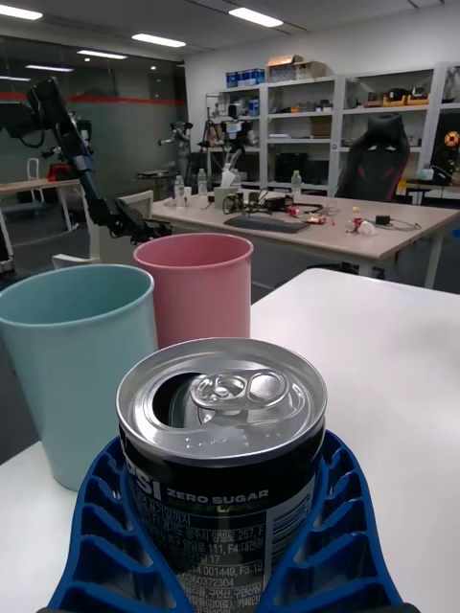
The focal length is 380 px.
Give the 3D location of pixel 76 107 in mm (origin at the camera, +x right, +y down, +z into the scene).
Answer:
(-2737, -3628, 6725)

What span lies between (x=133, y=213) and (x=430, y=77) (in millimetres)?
6684

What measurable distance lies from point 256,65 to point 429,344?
7824 millimetres

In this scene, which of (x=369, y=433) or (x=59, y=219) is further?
(x=59, y=219)

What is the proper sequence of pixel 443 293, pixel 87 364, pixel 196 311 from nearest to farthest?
pixel 87 364
pixel 196 311
pixel 443 293

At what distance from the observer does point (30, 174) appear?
6095 mm

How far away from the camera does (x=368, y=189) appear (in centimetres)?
294.2

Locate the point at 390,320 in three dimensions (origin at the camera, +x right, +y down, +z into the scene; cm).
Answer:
(33.8, 2.4, 78.1)

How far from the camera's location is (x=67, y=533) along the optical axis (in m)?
0.387

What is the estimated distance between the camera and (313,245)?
165.3 centimetres

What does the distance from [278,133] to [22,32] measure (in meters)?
4.506

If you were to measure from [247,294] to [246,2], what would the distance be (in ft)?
20.840

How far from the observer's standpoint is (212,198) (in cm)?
276.9

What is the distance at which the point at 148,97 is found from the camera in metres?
7.549

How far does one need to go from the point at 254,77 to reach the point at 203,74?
4.371 feet

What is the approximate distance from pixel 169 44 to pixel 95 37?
1.313 meters

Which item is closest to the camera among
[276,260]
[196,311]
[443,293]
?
[196,311]

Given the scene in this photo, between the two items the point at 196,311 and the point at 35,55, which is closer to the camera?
the point at 196,311

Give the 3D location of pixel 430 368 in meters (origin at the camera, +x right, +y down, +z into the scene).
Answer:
(0.339, 0.099, 0.625)

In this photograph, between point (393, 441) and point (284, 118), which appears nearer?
point (393, 441)

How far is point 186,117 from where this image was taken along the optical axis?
8.187m

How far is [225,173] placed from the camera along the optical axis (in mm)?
2421

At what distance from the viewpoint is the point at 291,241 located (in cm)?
172.6
